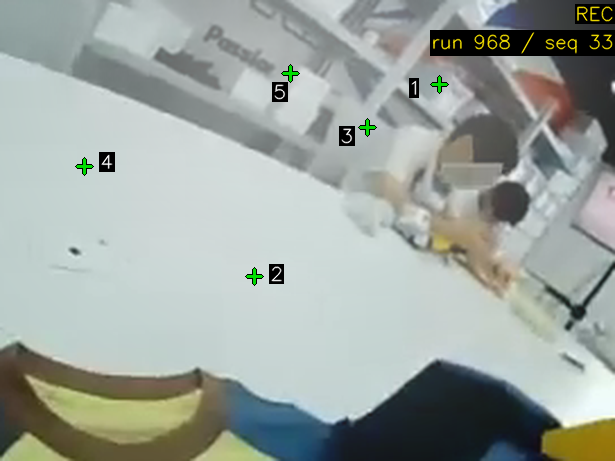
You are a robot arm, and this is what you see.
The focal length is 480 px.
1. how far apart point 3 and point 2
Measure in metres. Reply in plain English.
They're about 1.48 meters apart.
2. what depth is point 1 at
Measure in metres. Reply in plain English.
About 2.84 meters from the camera.
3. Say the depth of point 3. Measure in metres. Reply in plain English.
Estimated at 1.86 meters.
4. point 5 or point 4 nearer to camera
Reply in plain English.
Point 4 is the nearer one.
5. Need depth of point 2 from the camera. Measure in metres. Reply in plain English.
The depth is 0.48 meters.
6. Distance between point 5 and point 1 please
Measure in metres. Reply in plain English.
Somewhere around 0.99 meters.
